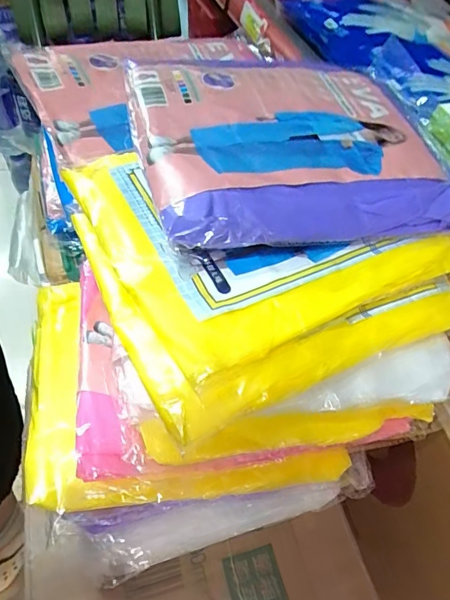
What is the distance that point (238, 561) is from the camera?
305 mm

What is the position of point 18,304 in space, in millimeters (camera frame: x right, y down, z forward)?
(-838, 23, 1712)

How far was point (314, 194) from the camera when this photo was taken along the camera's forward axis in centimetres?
25.9

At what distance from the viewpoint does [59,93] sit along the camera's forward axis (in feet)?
1.151

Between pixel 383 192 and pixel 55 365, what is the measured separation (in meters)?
0.261

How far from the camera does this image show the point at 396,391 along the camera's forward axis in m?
0.253

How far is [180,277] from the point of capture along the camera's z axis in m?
0.240

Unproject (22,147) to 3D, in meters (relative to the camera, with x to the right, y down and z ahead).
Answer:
(-0.418, -0.313, 0.893)

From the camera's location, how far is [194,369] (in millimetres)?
207

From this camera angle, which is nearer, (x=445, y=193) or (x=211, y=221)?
(x=211, y=221)

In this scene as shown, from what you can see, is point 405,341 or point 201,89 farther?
point 201,89

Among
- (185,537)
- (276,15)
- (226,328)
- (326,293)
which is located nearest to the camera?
(226,328)

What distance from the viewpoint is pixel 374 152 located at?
297 mm

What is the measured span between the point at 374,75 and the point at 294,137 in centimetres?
17.4

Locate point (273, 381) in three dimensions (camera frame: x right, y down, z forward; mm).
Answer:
(25, 43, 216)

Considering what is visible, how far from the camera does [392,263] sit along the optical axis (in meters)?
0.265

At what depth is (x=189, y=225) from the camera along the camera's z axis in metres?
0.235

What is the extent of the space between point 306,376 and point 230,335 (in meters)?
0.048

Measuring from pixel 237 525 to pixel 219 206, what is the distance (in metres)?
0.233

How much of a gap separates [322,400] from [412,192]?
14.9cm

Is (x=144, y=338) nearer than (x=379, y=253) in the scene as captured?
Yes

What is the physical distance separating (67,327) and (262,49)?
36.3 centimetres

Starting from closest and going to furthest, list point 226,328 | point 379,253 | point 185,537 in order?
point 226,328 → point 379,253 → point 185,537
